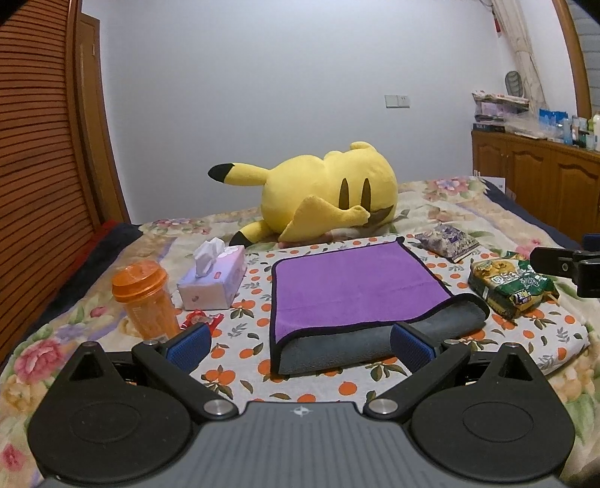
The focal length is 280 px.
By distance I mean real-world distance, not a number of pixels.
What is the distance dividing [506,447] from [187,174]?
1.960m

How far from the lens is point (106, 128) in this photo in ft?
4.709

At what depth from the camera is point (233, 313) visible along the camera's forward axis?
0.456 m

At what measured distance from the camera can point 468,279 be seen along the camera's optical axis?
44.3cm

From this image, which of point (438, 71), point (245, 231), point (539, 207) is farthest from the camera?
point (438, 71)

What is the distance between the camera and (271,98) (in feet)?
5.027

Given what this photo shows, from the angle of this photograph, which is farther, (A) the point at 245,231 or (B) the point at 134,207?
(B) the point at 134,207

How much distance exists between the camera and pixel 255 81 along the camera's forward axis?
4.842ft

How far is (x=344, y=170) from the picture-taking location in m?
0.723

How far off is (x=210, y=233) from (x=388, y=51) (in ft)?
5.343

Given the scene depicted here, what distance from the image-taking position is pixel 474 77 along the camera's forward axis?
4.698 ft

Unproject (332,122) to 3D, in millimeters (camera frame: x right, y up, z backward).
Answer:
(186, 869, -1617)

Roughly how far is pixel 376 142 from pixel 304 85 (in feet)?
1.962

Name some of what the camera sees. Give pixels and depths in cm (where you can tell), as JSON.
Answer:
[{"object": "tissue box", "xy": [212, 283], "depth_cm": 45.0}, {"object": "orange bottle", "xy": [148, 300], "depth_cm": 31.1}, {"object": "towel", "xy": [356, 289], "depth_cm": 47.1}, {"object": "orange-print cloth", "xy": [259, 312], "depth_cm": 45.4}, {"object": "green snack bag", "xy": [510, 287], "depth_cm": 34.0}, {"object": "yellow plush toy", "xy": [326, 199]}]

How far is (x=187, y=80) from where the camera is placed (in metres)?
1.424

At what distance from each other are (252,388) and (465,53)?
2.335m

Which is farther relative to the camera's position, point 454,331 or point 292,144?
point 292,144

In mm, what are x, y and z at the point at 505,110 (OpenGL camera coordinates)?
(1342, 990, -1276)
